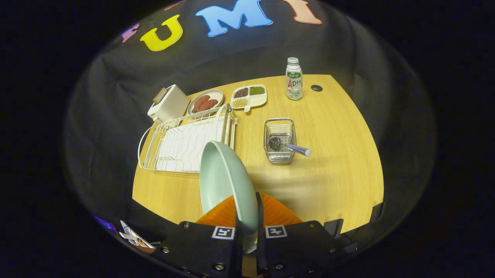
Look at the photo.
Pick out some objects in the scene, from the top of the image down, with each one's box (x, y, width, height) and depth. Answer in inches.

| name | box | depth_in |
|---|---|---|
| white plastic bottle | [285, 57, 17, 43] | 12.7 |
| white divided plate | [230, 84, 37, 29] | 18.7 |
| white toaster | [147, 85, 43, 38] | 19.5 |
| white divided plate | [187, 89, 37, 26] | 22.1 |
| brown sausage | [198, 99, 20, 13] | 20.8 |
| white dish rack | [138, 103, 100, 70] | 18.4 |
| metal wire basket | [264, 118, 33, 46] | 13.4 |
| blue handled spoon | [268, 137, 44, 20] | 13.9 |

